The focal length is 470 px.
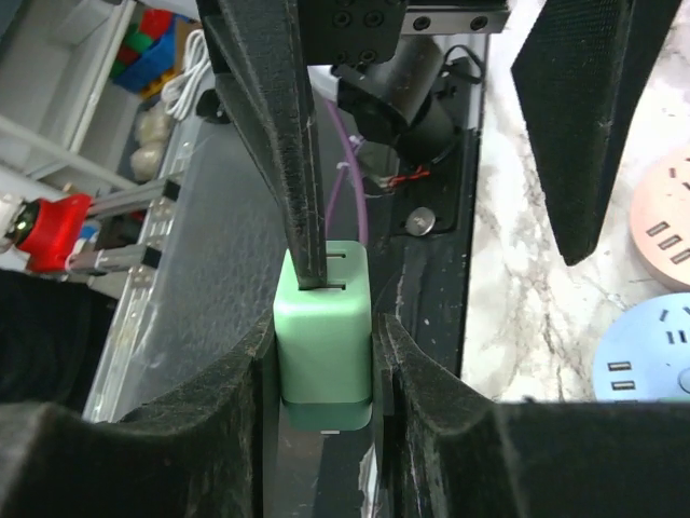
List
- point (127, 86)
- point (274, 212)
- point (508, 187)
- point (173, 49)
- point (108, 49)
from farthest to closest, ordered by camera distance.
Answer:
point (127, 86) > point (173, 49) > point (108, 49) > point (274, 212) > point (508, 187)

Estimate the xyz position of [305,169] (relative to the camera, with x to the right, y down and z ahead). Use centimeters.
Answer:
(-0.9, -2.0, 10.8)

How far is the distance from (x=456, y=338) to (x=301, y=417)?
281 millimetres

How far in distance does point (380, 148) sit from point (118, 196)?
555 mm

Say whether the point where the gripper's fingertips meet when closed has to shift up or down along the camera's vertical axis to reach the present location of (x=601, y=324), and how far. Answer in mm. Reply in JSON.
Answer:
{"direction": "down", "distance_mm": 28}

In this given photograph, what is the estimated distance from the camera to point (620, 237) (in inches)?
13.51

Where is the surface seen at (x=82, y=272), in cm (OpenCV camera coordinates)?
(-47.5, 2.4, 84.9)

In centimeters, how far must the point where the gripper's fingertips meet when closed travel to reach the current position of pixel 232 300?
46.5

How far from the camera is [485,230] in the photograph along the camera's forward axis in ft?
1.356

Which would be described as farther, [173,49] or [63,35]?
[173,49]

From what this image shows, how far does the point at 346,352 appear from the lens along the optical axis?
123 millimetres

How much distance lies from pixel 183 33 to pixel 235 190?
74.03 inches

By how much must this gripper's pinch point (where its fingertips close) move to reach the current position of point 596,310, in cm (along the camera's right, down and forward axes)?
(18.8, 1.8, 18.7)

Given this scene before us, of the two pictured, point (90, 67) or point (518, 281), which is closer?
point (518, 281)

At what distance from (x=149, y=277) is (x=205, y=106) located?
28.6cm

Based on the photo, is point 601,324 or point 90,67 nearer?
point 601,324

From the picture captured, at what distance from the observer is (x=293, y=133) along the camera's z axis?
10.5cm

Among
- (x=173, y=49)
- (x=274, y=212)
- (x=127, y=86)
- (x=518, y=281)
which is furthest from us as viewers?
(x=127, y=86)

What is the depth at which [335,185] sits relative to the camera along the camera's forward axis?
21.19 inches

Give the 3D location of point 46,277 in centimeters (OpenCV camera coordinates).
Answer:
(-63.7, 4.0, 100.1)

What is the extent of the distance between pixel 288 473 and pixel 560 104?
0.416m

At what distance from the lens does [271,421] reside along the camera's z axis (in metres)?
0.104

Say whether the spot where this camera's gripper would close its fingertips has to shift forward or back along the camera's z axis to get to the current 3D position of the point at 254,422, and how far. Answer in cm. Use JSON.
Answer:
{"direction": "back", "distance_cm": 6.5}

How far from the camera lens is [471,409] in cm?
7.2

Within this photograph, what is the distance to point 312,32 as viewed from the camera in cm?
14.6

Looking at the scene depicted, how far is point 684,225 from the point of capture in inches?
11.62

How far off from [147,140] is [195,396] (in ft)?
7.607
